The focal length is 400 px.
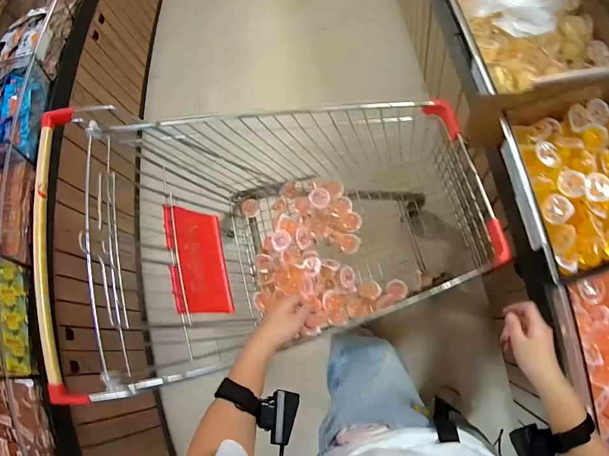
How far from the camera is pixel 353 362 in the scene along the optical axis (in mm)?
893

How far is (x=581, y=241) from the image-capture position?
0.538 metres

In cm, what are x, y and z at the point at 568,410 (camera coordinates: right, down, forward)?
(27.9, 22.8, 34.5)

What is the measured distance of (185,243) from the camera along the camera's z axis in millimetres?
796

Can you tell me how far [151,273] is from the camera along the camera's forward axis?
154.5 cm

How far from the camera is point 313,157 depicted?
915 millimetres

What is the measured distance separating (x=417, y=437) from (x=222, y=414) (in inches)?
9.00

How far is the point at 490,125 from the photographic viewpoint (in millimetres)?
604

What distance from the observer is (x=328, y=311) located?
90.8 cm

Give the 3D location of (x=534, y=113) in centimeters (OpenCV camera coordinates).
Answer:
(42.9, -20.9, 63.0)

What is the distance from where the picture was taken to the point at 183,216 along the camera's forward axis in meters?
0.814

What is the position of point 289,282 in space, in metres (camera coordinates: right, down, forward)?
(-0.039, 0.130, 0.948)

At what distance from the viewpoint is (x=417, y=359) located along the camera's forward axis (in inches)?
53.06
